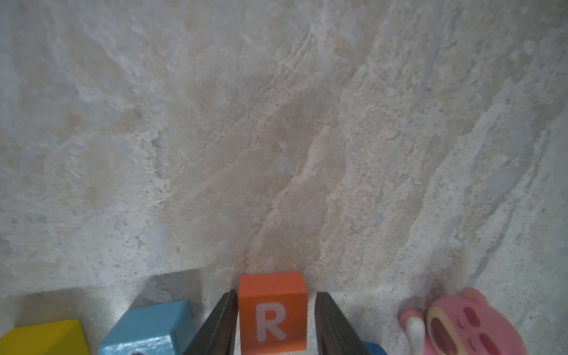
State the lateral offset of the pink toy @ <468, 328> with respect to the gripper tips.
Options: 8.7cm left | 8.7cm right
8.7cm right
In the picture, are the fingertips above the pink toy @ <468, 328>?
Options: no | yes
yes
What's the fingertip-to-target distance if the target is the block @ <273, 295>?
1.2cm.
